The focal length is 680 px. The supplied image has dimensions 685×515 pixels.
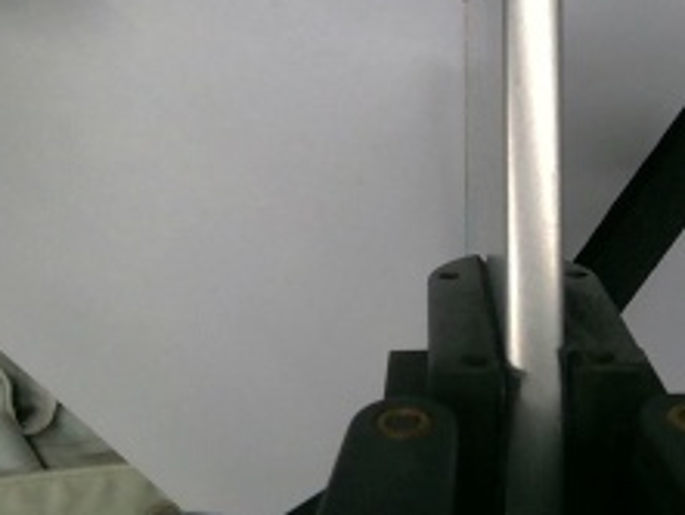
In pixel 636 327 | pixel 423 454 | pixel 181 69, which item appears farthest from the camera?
pixel 181 69

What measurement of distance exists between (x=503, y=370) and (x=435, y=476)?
0.069ft

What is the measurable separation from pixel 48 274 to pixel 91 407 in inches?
2.22

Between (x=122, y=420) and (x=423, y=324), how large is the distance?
12.7cm

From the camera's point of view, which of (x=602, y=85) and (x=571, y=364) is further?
(x=602, y=85)

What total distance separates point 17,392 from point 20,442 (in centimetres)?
2.5

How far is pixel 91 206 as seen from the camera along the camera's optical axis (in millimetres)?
286

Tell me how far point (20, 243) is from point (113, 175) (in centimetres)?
4.8

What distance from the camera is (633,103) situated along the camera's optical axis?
23.6 cm

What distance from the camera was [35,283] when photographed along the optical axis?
29.3cm

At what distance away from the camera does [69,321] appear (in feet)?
0.95

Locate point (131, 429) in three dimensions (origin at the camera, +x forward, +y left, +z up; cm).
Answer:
(28.2, 8.2, -6.8)

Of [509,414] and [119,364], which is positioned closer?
[509,414]

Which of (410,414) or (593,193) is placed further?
(593,193)

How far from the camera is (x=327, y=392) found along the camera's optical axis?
26.1cm

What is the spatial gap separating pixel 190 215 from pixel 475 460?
0.22 m

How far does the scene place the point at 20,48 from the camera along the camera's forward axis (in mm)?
295

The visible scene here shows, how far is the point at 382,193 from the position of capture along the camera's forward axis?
25.7cm

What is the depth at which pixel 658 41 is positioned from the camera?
23.3 centimetres

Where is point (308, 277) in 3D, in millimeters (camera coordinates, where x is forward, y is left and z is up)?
(264, 12, -8)

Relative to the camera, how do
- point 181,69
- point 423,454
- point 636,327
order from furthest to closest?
point 181,69, point 636,327, point 423,454

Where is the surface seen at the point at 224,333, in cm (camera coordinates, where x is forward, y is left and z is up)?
(27.2, 4.4, -3.0)

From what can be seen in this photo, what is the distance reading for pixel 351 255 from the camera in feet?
0.85
